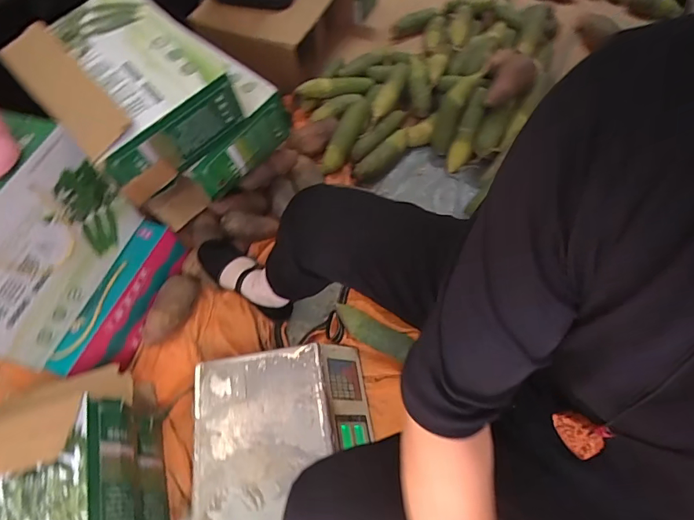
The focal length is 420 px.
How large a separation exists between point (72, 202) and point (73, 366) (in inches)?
11.99

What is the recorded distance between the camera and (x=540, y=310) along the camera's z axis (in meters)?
0.267

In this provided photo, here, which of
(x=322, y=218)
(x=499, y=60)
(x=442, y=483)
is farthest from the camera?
(x=499, y=60)

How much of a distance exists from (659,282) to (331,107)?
1114 mm

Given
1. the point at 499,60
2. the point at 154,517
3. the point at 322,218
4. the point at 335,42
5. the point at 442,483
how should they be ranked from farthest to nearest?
the point at 335,42 > the point at 499,60 > the point at 154,517 > the point at 322,218 > the point at 442,483

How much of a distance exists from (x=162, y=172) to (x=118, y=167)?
88 mm

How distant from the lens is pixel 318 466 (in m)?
0.430

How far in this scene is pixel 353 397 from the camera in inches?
31.62

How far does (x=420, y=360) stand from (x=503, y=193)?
132 mm

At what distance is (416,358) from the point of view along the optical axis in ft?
1.035

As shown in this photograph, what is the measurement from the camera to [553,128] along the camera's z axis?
23.1cm

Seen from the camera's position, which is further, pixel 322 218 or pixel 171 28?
pixel 171 28

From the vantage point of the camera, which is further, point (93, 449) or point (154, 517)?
point (154, 517)

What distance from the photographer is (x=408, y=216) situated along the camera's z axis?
22.57 inches

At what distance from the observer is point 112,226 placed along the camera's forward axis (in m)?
0.843

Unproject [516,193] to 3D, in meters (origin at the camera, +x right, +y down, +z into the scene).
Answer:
(0.102, -0.040, 0.255)

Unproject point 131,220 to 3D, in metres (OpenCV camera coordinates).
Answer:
(-0.445, -0.082, 0.876)

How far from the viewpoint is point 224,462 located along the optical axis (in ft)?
2.292

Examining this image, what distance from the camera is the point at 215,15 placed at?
1.183 m

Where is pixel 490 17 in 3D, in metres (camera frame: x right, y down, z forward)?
(0.447, -0.755, 1.322)

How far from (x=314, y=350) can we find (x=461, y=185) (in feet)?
1.897

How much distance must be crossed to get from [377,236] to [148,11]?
25.76 inches
